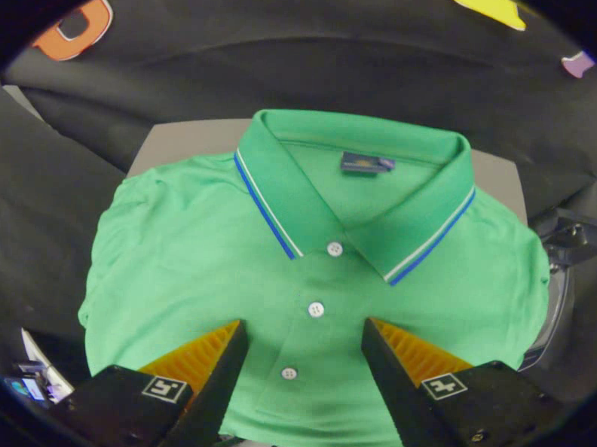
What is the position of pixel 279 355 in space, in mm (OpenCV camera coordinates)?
(-11, 81, 111)

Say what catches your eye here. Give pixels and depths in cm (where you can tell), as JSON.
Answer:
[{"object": "metal fitting", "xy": [575, 241]}, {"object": "folded green polo shirt", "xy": [195, 260], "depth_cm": 13.5}]

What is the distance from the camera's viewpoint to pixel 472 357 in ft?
0.31

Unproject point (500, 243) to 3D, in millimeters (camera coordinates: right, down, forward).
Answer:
(139, 14, 123)

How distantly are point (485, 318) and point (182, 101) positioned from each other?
0.73 meters

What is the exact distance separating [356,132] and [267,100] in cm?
49.2

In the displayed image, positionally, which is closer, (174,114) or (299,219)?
(299,219)

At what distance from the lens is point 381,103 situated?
518 mm

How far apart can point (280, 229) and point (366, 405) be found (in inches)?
5.16

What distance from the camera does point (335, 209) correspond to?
14.3 cm

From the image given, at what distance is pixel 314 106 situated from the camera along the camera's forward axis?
0.56m

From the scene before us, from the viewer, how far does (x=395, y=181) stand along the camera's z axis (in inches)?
5.77

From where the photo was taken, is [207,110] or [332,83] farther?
[207,110]

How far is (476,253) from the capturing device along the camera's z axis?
12.3 centimetres

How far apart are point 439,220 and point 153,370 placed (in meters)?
0.18

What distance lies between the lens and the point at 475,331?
0.337ft

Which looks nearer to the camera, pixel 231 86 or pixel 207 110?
pixel 231 86

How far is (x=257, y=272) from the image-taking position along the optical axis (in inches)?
5.16
